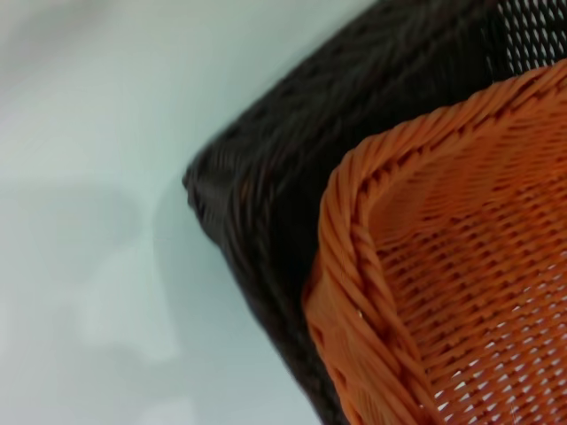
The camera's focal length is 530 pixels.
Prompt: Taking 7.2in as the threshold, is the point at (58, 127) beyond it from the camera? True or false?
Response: True

